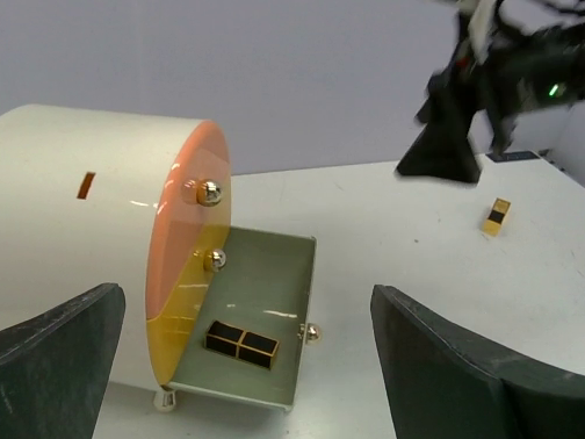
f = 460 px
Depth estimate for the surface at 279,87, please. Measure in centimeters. 70.8
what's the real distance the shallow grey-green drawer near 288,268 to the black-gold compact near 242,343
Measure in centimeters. 10.4
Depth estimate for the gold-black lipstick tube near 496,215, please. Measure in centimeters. 71.7
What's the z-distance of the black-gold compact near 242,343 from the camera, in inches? 17.6
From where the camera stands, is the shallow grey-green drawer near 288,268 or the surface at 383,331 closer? surface at 383,331
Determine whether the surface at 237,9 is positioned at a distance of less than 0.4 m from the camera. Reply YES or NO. NO
